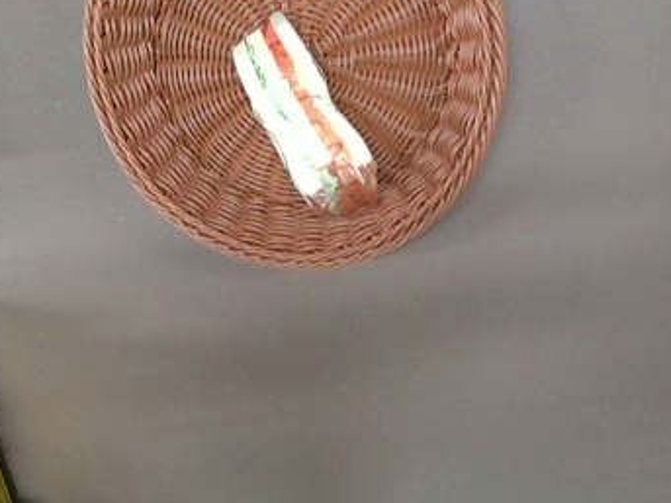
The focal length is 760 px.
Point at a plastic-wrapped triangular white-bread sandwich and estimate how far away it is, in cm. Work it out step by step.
Pixel: (327, 159)
Edge pixels: (273, 139), (331, 103)
Span in the image = sqrt((331 - 273)**2 + (139 - 103)**2) = 68 px
Real span ~ 4.5 cm
Distance from the camera = focal length * real span / span in the image = 760 * 4.5 / 68 = 50.3 cm
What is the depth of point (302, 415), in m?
0.679
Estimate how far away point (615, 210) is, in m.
0.600
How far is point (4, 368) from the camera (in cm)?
67.8
